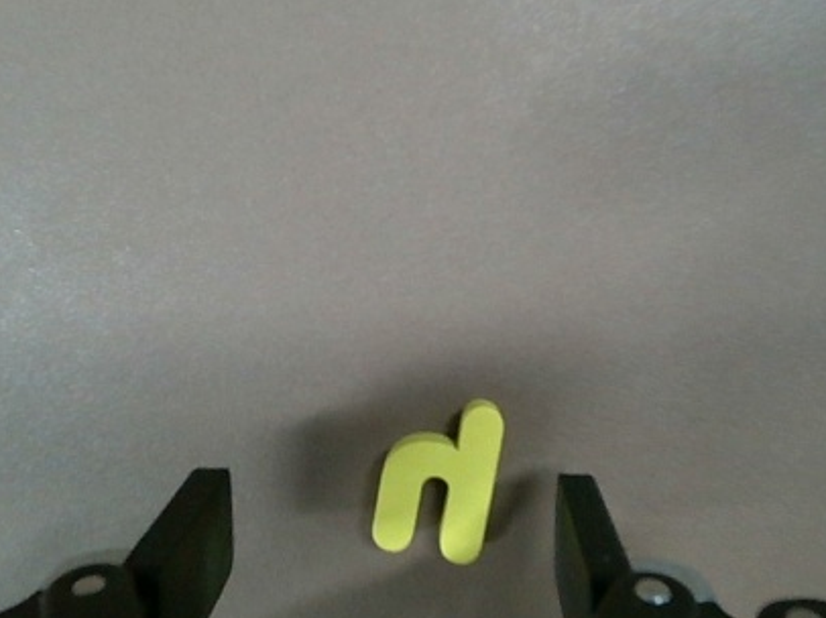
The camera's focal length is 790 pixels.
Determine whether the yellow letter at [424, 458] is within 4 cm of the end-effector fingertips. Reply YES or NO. YES.
